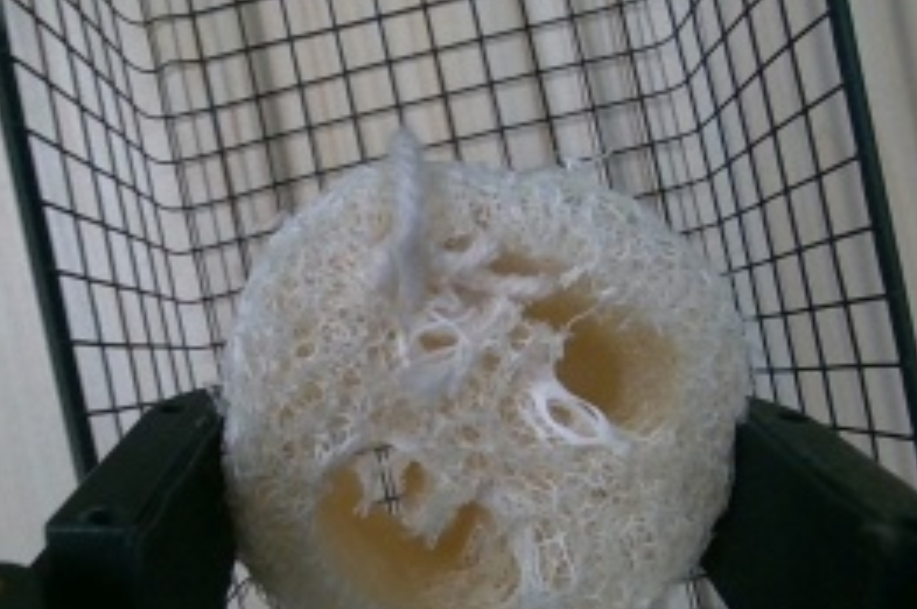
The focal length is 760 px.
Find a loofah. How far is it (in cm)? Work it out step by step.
Pixel: (484, 355)
Endpoints: (226, 369), (725, 482)
Size in the image = √((725 - 226)² + (482 - 369)²) = 512 px
True size ≈ 5.8 cm
Distance from the camera = focal length × true size / size in the image = 760 × 5.8 / 512 = 8.6 cm
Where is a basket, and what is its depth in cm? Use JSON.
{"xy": [208, 82], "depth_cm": 21.2}
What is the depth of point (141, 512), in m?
0.070
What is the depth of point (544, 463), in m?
0.080
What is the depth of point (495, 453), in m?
0.080
